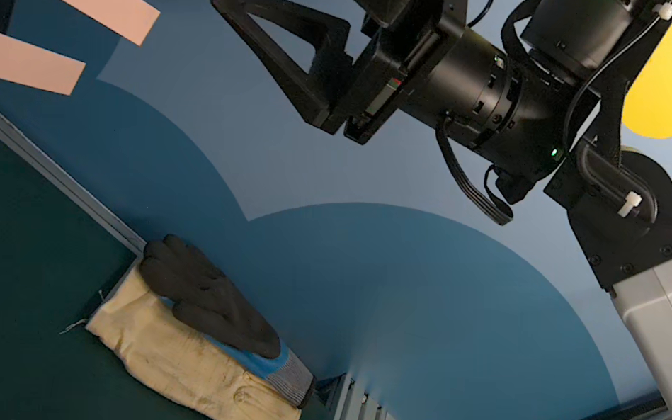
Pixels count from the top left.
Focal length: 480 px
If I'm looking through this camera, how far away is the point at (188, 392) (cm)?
I'd estimate 53.9 cm.
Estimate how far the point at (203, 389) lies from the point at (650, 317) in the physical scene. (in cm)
Straight line: 45.0 cm.
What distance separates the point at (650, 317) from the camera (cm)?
About 23.4 cm.
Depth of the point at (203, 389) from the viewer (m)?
0.549 m or so.
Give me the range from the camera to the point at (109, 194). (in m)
Looks like 0.638 m.
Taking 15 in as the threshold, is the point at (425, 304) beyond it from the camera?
Yes.
